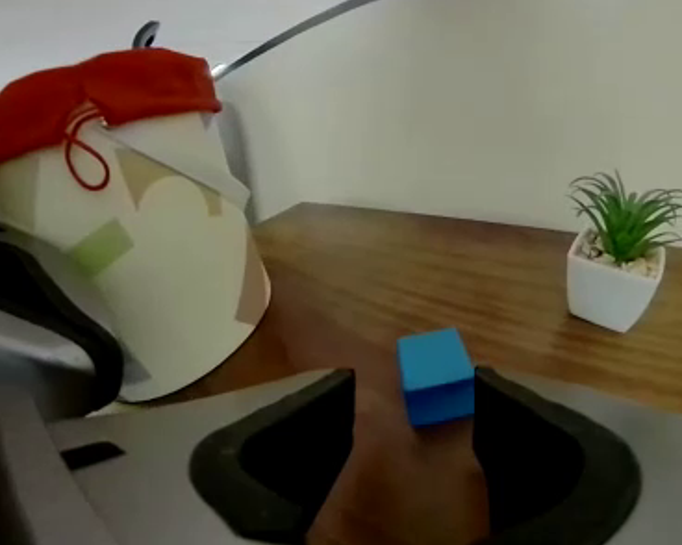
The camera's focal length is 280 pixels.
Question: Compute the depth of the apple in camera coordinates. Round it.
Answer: apple not visible

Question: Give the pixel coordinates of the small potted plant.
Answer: (x=621, y=251)

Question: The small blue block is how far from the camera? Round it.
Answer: approximately 12 centimetres

